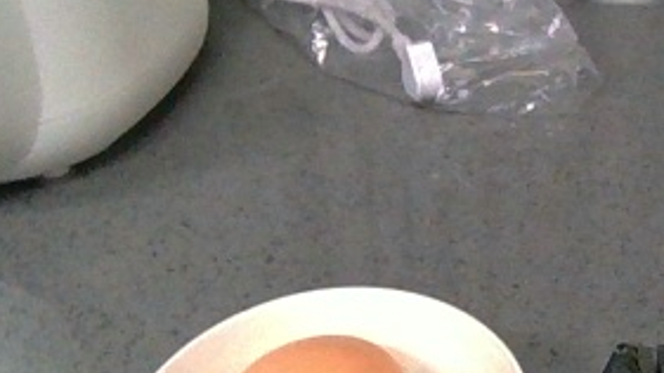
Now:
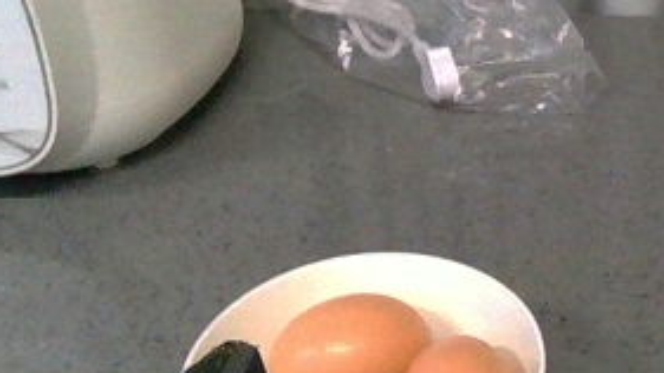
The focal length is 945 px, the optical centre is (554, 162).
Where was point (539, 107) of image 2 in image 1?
[529, 107]
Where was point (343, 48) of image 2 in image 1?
[318, 41]
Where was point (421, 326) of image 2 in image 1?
[394, 372]
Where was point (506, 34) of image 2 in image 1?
[493, 28]
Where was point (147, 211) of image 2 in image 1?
[99, 227]
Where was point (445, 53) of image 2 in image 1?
[427, 48]
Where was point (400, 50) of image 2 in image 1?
[379, 44]
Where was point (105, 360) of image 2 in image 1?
out of view
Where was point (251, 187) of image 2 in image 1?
[214, 199]
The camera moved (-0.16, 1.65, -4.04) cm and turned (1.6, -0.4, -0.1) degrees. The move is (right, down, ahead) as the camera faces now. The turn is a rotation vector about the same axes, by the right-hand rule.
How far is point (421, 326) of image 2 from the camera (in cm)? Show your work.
In image 1: (394, 372)
Lens distortion: small
Corrected for the turn = (394, 372) rotated by (-1.6, 0.4, 0.1) degrees = (399, 399)
Shift in y = 399 - 326 = 73 px
Pixels from centre = 399 - 162 = 237 px
Depth = (focal length × move down - pixels from centre × move ahead) / shift = (945 × 1.65 - 237 × (-4.04)) / 73 = (1559.25 - (-957.48)) / 73 = 2516.73 / 73 = 34.5 cm
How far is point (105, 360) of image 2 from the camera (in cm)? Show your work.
In image 1: out of view, so can't triangulate
Depth ≈ 37.7 cm
